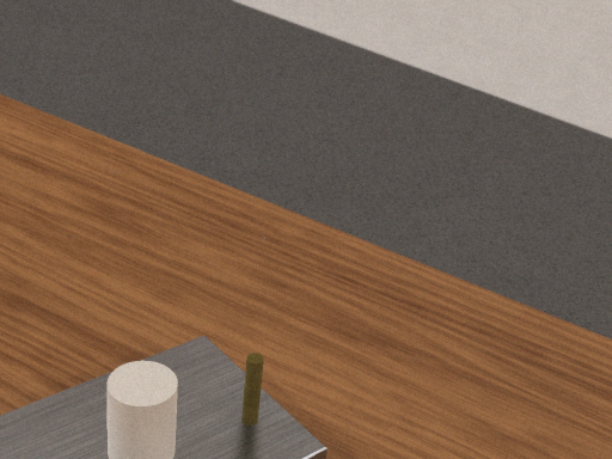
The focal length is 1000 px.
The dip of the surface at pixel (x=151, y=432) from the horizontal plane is 90°.
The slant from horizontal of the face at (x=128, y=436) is 90°.
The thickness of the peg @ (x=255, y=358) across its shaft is 4 mm.
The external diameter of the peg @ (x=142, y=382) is 17 mm.
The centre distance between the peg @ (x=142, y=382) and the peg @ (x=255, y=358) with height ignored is 31 mm.
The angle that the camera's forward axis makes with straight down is 59°.
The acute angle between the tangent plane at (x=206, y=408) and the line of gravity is 90°.
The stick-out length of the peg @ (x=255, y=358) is 21 mm.
